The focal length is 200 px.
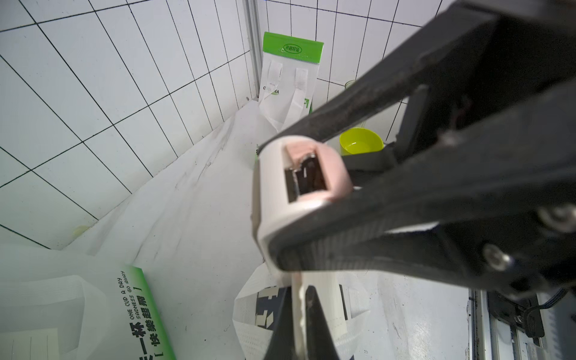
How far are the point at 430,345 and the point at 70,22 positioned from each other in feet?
2.368

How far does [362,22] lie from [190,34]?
41.9cm

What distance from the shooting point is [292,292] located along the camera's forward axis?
80 mm

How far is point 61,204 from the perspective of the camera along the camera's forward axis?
0.382 metres

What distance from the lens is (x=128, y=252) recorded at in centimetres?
37.6

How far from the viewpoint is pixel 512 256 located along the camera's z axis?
0.060 m

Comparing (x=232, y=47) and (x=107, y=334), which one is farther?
(x=232, y=47)

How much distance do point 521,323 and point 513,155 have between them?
1.524ft

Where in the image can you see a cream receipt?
[324,296]

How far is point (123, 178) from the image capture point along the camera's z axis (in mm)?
459

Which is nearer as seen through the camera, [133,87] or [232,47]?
[133,87]

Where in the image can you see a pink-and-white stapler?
[299, 181]

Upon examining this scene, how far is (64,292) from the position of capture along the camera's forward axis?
21.5 centimetres

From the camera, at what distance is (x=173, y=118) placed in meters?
0.513

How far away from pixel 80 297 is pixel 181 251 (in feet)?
0.527

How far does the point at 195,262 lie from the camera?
14.50 inches

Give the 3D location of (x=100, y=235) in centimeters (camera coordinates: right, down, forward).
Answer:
(-38.5, 10.0, 39.4)

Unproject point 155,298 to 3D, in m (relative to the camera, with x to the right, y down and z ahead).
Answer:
(-0.234, 0.181, 0.332)
